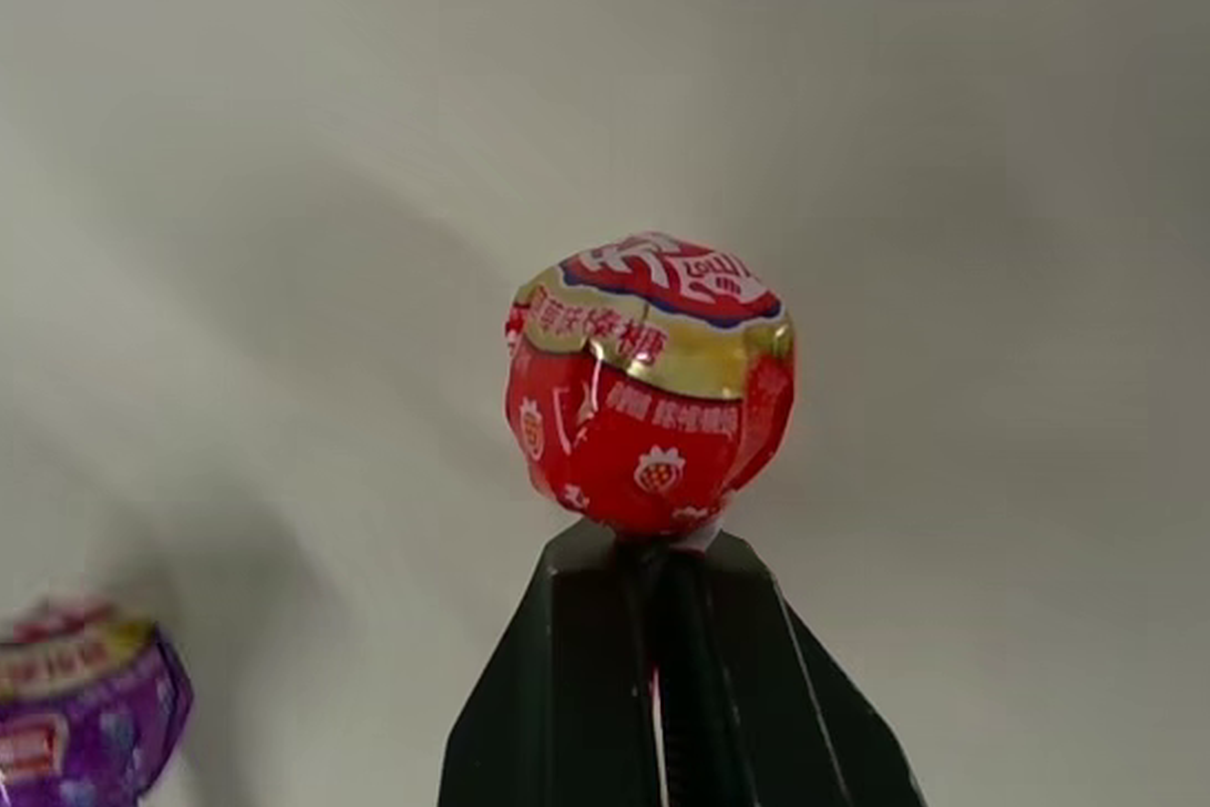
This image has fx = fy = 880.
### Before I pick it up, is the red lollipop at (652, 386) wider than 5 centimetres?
No.

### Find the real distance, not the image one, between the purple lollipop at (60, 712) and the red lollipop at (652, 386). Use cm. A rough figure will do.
10 centimetres.

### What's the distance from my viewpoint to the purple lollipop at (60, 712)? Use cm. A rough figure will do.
12 centimetres.

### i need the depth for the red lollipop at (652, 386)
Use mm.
76 millimetres.

